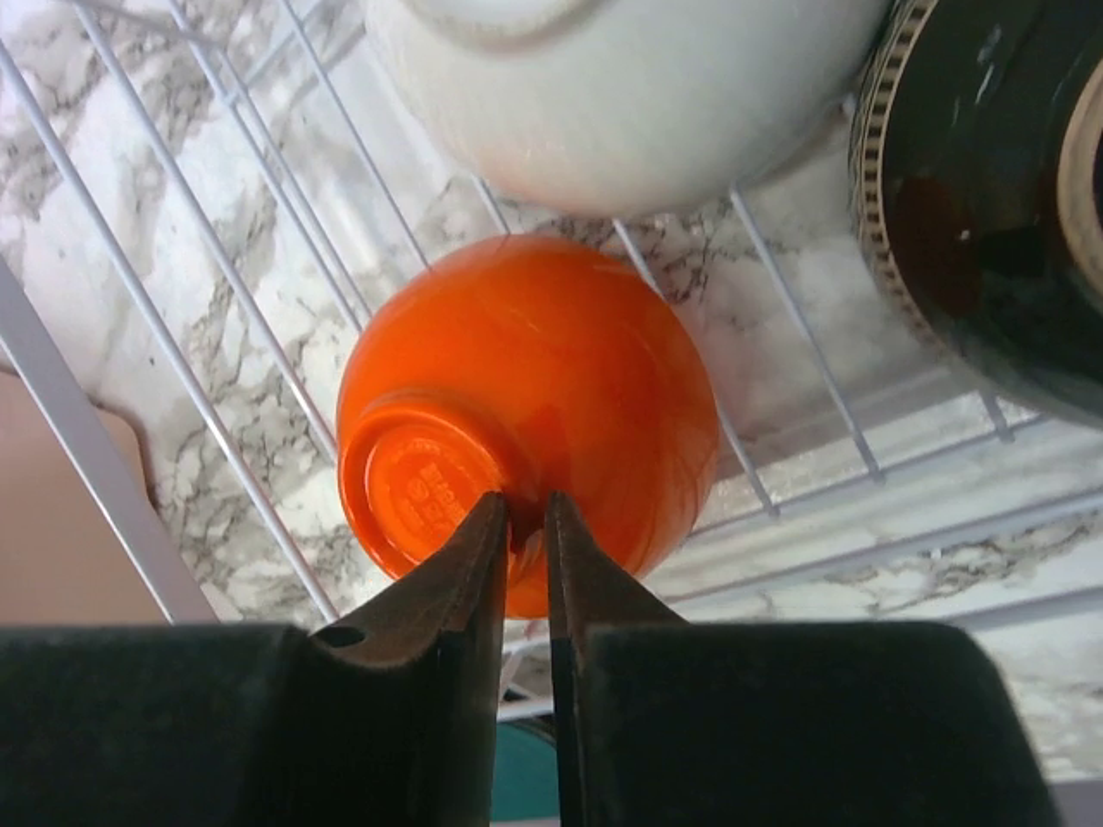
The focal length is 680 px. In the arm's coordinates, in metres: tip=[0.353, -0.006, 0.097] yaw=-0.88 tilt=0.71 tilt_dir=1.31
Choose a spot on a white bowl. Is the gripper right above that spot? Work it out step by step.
White bowl: at (592, 107)
Spot straight below the gripper: (650, 406)
Offset right in the picture ≈ 0.015 m, after correcting for the viewing angle (in raw pixels, the point is left of the landing spot)
Offset up in the picture ≈ 0.080 m
Picture right, in the arm's axes = (cos(yaw), sin(yaw)) = (cos(-0.88), sin(-0.88)) = (0.637, -0.771)
Picture up, in the arm's axes = (-sin(yaw), cos(yaw)) = (0.771, 0.637)
Move = offset right · picture right + offset up · picture up = 0.015 · (0.637, -0.771) + 0.080 · (0.771, 0.637) = (0.071, 0.039) m
Target = tip + move = (0.353, -0.006) + (0.071, 0.039) = (0.424, 0.033) m
Length of the move = √(0.071² + 0.039²) = 0.081 m
Lined up (within 0.02 m)? 0.081 ≥ 0.02, so no
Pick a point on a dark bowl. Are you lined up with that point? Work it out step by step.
Dark bowl: at (978, 121)
Spot straight below the gripper: (650, 406)
Offset right in the picture ≈ 0.075 m
Offset up in the picture ≈ 0.075 m
Picture right, in the arm's axes = (cos(yaw), sin(yaw)) = (cos(-0.88), sin(-0.88)) = (0.637, -0.771)
Picture up, in the arm's axes = (-sin(yaw), cos(yaw)) = (0.771, 0.637)
Move = offset right · picture right + offset up · picture up = 0.075 · (0.637, -0.771) + 0.075 · (0.771, 0.637) = (0.106, -0.010) m
Target = tip + move = (0.353, -0.006) + (0.106, -0.010) = (0.459, -0.016) m
Length of the move = √(0.106² + (-0.010)²) = 0.106 m
Lined up (within 0.02 m)? 0.106 ≥ 0.02, so no
